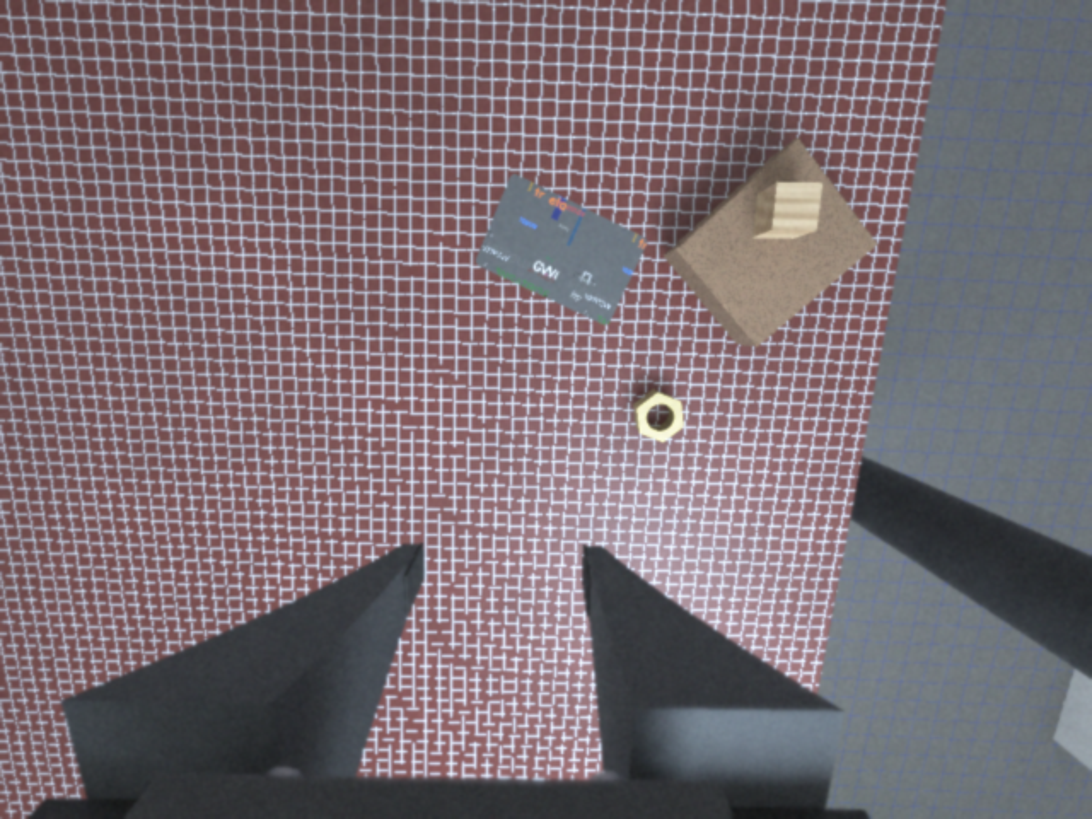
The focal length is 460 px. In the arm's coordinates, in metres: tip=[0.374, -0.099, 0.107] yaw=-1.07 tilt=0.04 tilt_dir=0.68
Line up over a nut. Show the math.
Nut: at (669, 422)
Going straight down, the gripper lands at: (531, 417)
Error right in the picture ≈ 0.084 m
Error up in the picture ≈ 0.000 m
Picture right, in the arm's axes = (cos(yaw), sin(yaw)) = (cos(-1.07), sin(-1.07)) = (0.480, -0.877)
Picture up, in the arm's axes = (-sin(yaw), cos(yaw)) = (0.877, 0.480)
Move = error right * picture right + error up * picture up = 0.084 * (0.480, -0.877) + 0.000 * (0.877, 0.480) = (0.040, -0.074) m
New position = tip + move = (0.374, -0.099) + (0.040, -0.074) = (0.414, -0.173) m
Length of the move = sqrt(0.040^2 + (-0.074)^2) = 0.084 m
Lined up before the move (within 0.02 m)? 0.084 >= 0.02, so no
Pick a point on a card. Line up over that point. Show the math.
Card: at (560, 249)
Going straight down, the gripper lands at: (531, 417)
Error right in the picture ≈ 0.016 m
Error up in the picture ≈ 0.098 m
Picture right, in the arm's axes = (cos(yaw), sin(yaw)) = (cos(-1.07), sin(-1.07)) = (0.480, -0.877)
Picture up, in the arm's axes = (-sin(yaw), cos(yaw)) = (0.877, 0.480)
Move = error right * picture right + error up * picture up = 0.016 * (0.480, -0.877) + 0.098 * (0.877, 0.480) = (0.094, 0.033) m
New position = tip + move = (0.374, -0.099) + (0.094, 0.033) = (0.468, -0.066) m
Length of the move = sqrt(0.094^2 + 0.033^2) = 0.100 m
Lined up before the move (within 0.02 m)? 0.100 >= 0.02, so no
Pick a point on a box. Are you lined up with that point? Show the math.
Box: at (768, 267)
Going straight down, the gripper lands at: (531, 417)
Error right in the picture ≈ 0.124 m
Error up in the picture ≈ 0.088 m
Picture right, in the arm's axes = (cos(yaw), sin(yaw)) = (cos(-1.07), sin(-1.07)) = (0.480, -0.877)
Picture up, in the arm's axes = (-sin(yaw), cos(yaw)) = (0.877, 0.480)
Move = error right * picture right + error up * picture up = 0.124 * (0.480, -0.877) + 0.088 * (0.877, 0.480) = (0.137, -0.067) m
New position = tip + move = (0.374, -0.099) + (0.137, -0.067) = (0.511, -0.166) m
Length of the move = sqrt(0.137^2 + (-0.067)^2) = 0.153 m
Lined up (within 0.02 m)? 0.153 >= 0.02, so no
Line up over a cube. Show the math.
Cube: at (787, 210)
Going straight down, the gripper lands at: (531, 417)
Error right in the picture ≈ 0.120 m
Error up in the picture ≈ 0.111 m
Picture right, in the arm's axes = (cos(yaw), sin(yaw)) = (cos(-1.07), sin(-1.07)) = (0.480, -0.877)
Picture up, in the arm's axes = (-sin(yaw), cos(yaw)) = (0.877, 0.480)
Move = error right * picture right + error up * picture up = 0.120 * (0.480, -0.877) + 0.111 * (0.877, 0.480) = (0.155, -0.052) m
New position = tip + move = (0.374, -0.099) + (0.155, -0.052) = (0.529, -0.151) m
Length of the move = sqrt(0.155^2 + (-0.052)^2) = 0.163 m
Lined up before the move (within 0.02 m)? 0.163 >= 0.02, so no
